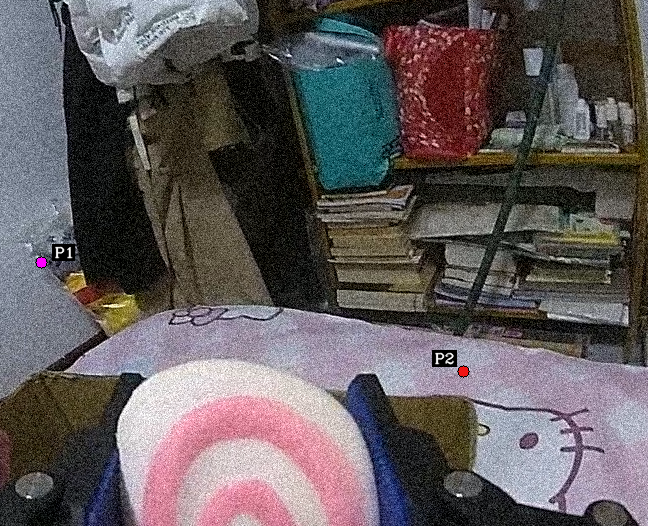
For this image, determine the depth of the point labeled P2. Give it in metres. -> Depth: 0.395 m.
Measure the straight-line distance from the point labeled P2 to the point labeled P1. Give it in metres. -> Close to 1.088 m.
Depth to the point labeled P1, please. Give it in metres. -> Its depth is about 1.125 m.
